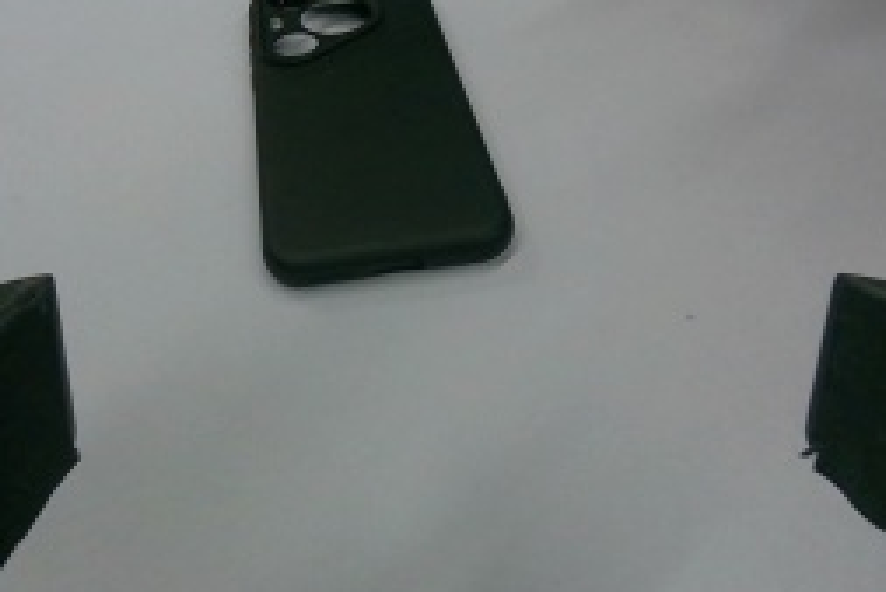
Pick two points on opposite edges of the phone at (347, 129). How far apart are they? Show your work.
True size ≈ 7.6 cm
Edge pixels: (258, 135), (475, 122)
Size in pixels = √((475 - 258)² + (135 - 122)²) = 217 px
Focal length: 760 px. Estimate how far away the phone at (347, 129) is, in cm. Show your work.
Distance = focal length × true size / size in pixels = 760 × 7.6 / 217 = 26.6 cm
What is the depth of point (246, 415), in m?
0.20
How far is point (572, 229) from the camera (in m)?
0.24
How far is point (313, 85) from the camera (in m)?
0.29
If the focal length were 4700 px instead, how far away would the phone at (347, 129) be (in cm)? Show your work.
Distance = focal length × true size / size in pixels = 4700 × 7.6 / 217 = 164.6 cm
